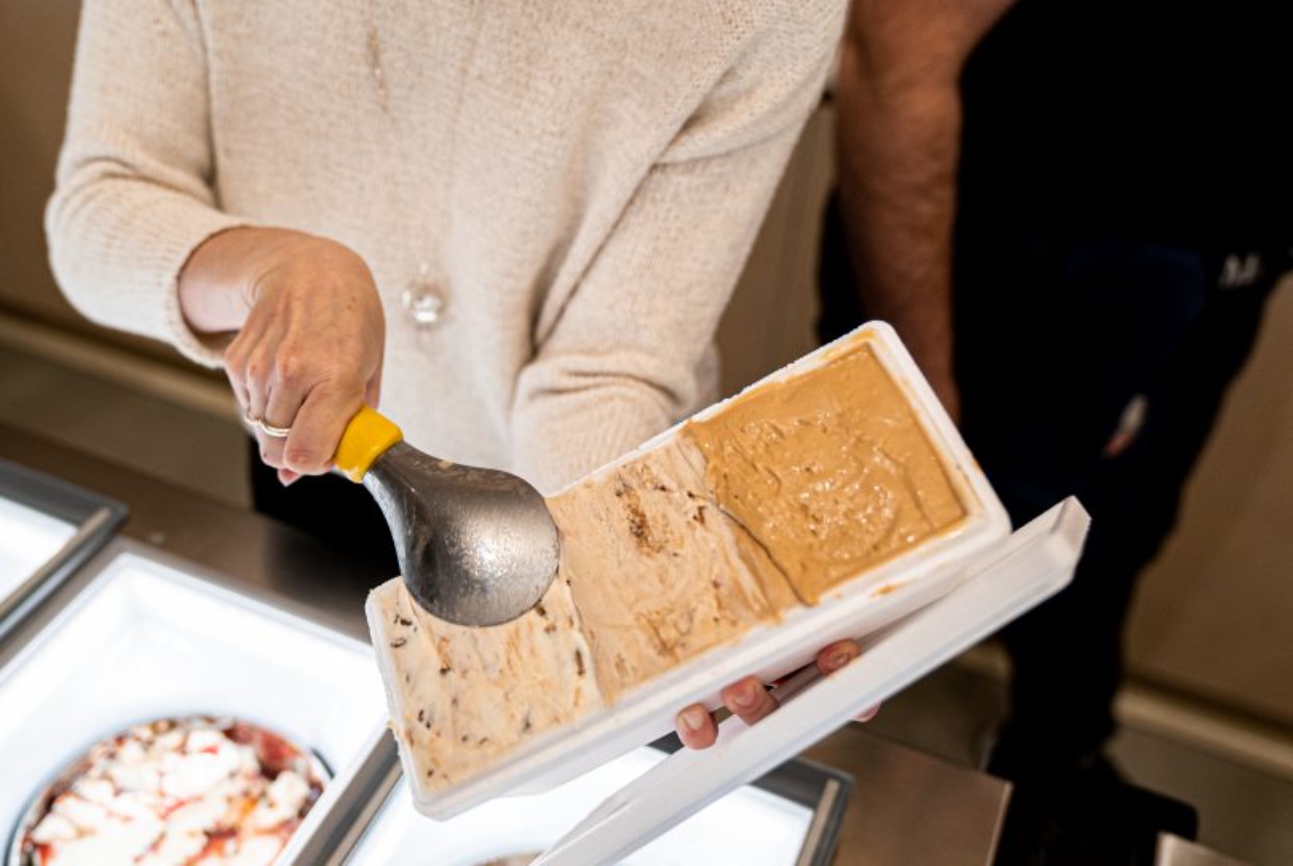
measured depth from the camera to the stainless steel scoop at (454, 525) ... 71.9 cm.
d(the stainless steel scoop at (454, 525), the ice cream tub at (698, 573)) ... 10.1 cm.
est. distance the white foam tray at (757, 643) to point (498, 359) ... 36.2 cm.
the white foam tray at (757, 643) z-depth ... 67.8 cm.
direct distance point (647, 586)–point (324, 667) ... 29.7 cm.
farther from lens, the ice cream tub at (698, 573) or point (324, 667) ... Point (324, 667).
